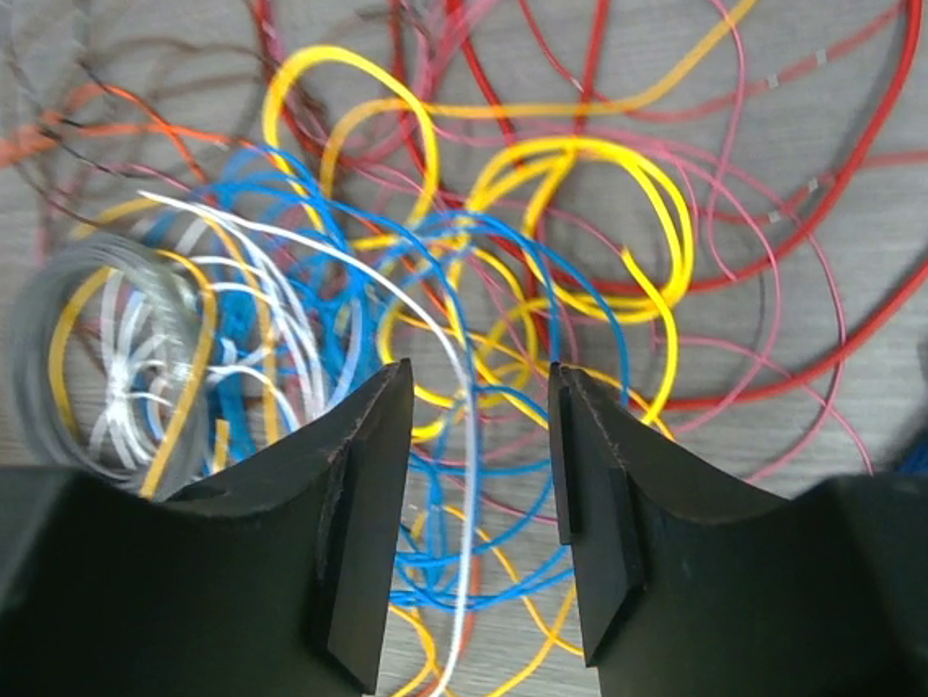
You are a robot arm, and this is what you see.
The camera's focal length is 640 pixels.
What's the approach distance from the fingertips to the grey coil near column 36, row 312?
approximately 9.4 cm

In this wrist-cam shot, is the grey coil near column 36, row 312 on the left or the right side of the fingers?
left

